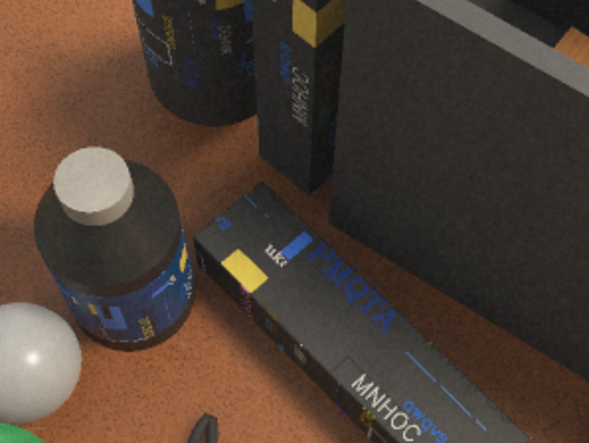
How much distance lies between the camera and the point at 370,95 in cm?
43.7

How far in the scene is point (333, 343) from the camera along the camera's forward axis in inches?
19.83

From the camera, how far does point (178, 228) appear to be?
1.557 ft

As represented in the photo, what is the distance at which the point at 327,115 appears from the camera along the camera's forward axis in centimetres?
51.5

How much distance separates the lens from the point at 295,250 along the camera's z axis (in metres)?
0.524

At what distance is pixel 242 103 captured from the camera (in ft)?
1.910

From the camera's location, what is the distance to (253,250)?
1.720 ft

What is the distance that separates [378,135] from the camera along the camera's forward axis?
0.460 m
